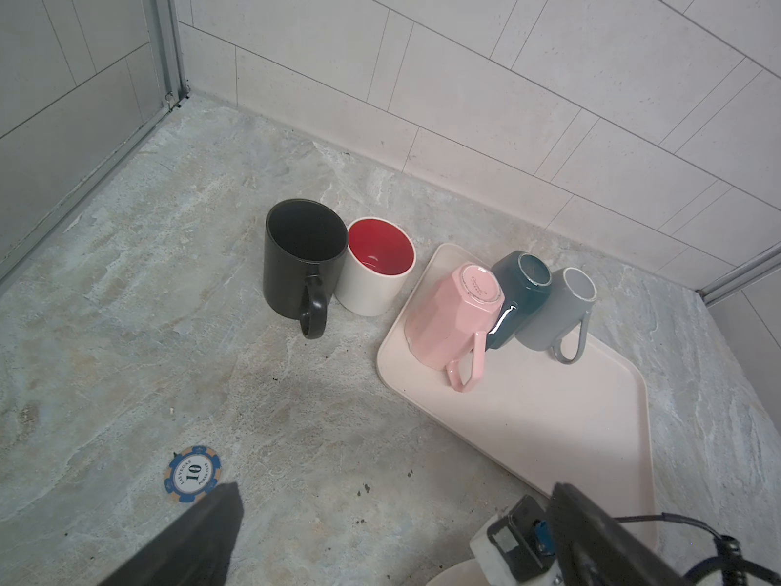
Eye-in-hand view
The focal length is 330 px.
Cutting the photo along a vertical line between the red-lined mug at pixel x=382, y=255 and the grey mug at pixel x=564, y=312, which half, left or right, would the grey mug at pixel x=564, y=312 end up in? right
On a slide of this picture viewed from its printed side, which way from the grey mug at pixel x=564, y=312 is the poker chip at pixel x=193, y=472, left or right? left
After rotating the image 360 degrees, does the red-lined mug at pixel x=382, y=255 appear to the left of the poker chip at pixel x=193, y=472? no
